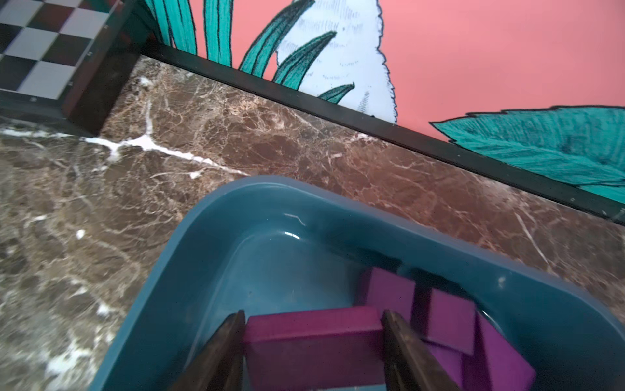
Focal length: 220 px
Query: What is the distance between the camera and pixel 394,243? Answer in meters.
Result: About 0.138 meters
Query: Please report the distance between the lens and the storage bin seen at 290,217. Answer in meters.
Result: About 0.157 meters
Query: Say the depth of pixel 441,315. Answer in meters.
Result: About 0.138 meters
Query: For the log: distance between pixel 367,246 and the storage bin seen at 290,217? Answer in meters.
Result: About 0.058 meters
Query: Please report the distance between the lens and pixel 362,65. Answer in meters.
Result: About 0.205 meters
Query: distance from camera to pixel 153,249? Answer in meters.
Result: About 0.174 meters
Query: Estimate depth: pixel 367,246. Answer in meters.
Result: About 0.157 meters
